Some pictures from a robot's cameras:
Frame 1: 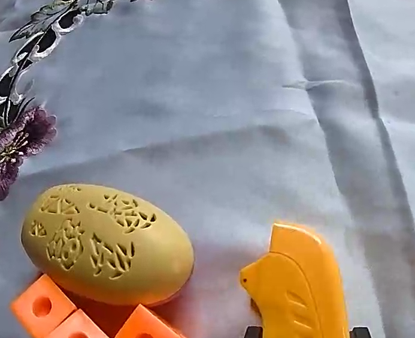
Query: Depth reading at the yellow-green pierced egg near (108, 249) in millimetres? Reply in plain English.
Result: The distance between the lens and the yellow-green pierced egg near (108, 249) is 119 millimetres.
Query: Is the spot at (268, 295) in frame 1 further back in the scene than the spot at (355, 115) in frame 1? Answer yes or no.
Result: no
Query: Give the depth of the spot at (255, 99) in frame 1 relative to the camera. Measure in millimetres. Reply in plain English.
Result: From the lens, the spot at (255, 99) in frame 1 is about 177 millimetres away.
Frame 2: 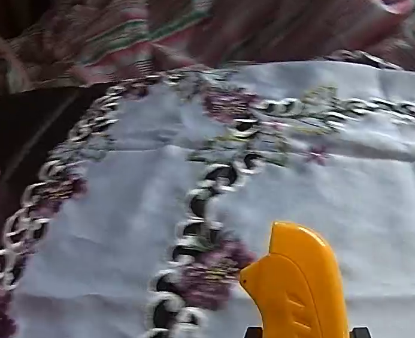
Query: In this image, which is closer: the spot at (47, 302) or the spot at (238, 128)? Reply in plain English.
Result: Of the spot at (47, 302) and the spot at (238, 128), the shallower in depth is the spot at (47, 302).
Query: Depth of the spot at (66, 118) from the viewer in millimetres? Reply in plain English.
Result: The spot at (66, 118) is at a depth of 462 millimetres.
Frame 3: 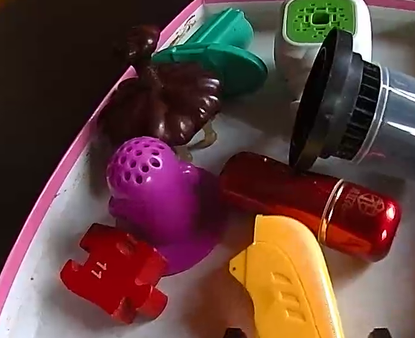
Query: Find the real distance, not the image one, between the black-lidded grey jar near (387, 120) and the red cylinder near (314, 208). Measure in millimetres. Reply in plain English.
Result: The distance separating the black-lidded grey jar near (387, 120) and the red cylinder near (314, 208) is roughly 41 millimetres.
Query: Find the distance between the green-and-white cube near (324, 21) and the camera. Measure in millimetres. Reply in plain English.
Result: The green-and-white cube near (324, 21) sits 173 millimetres from the camera.
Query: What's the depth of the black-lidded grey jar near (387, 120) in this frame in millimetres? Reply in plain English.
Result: The black-lidded grey jar near (387, 120) has a depth from the camera of 118 millimetres.
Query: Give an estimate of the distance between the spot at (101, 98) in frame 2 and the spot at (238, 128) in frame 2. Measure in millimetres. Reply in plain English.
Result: The actual distance between the spot at (101, 98) in frame 2 and the spot at (238, 128) in frame 2 is close to 211 millimetres.
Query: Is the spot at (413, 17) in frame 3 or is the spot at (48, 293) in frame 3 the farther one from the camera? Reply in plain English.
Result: Between the spot at (48, 293) in frame 3 and the spot at (413, 17) in frame 3, the one that lies farther from the camera is the spot at (413, 17) in frame 3.
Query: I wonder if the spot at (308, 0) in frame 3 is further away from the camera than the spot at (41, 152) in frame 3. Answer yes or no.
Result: no
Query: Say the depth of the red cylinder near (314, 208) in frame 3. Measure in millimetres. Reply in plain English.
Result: The red cylinder near (314, 208) in frame 3 appears at a camera distance of 125 millimetres.
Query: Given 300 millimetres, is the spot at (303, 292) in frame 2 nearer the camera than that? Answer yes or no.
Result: yes
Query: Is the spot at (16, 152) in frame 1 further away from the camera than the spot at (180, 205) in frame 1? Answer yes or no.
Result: yes
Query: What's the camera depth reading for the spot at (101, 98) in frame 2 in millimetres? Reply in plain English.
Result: The depth of the spot at (101, 98) in frame 2 is 479 millimetres.
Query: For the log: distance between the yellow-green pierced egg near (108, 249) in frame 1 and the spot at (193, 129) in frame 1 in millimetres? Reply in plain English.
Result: The actual distance between the yellow-green pierced egg near (108, 249) in frame 1 and the spot at (193, 129) in frame 1 is close to 75 millimetres.
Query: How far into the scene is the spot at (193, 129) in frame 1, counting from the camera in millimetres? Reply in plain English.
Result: Measured from the camera, the spot at (193, 129) in frame 1 is 173 millimetres away.
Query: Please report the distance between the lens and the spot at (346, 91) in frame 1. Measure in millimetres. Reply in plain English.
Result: In camera coordinates, the spot at (346, 91) in frame 1 has a depth of 171 millimetres.
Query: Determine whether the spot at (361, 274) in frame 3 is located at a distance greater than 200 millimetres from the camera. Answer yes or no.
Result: no
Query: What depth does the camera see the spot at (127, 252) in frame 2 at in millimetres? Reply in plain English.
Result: The range from the camera to the spot at (127, 252) in frame 2 is 280 millimetres.
